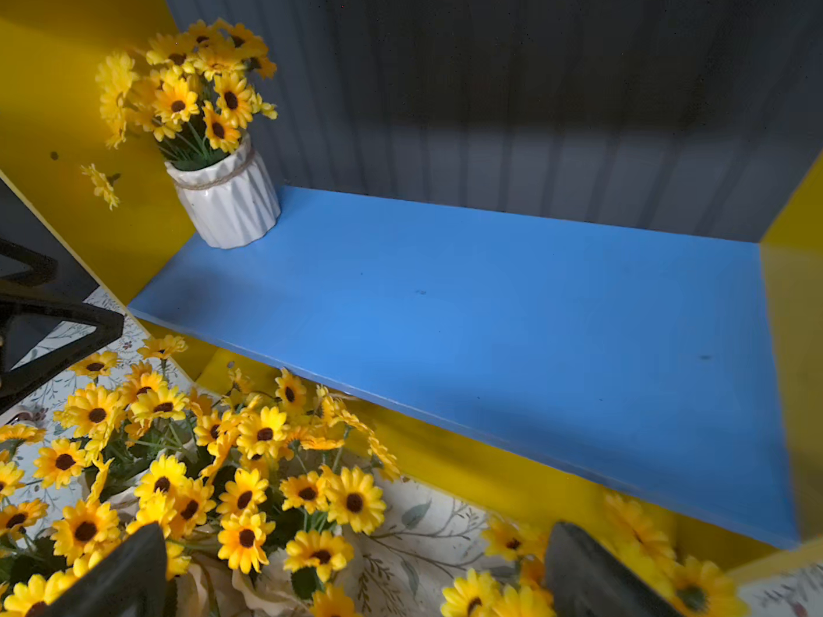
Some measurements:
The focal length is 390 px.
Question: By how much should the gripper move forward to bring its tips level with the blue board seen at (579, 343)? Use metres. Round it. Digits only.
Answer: 0.18

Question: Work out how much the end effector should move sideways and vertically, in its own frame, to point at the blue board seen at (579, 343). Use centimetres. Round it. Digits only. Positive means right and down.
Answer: [15, 5]

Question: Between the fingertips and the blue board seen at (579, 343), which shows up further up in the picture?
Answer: The blue board seen at (579, 343).

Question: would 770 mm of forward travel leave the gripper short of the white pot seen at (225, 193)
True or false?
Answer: False.

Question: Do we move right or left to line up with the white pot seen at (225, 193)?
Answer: left

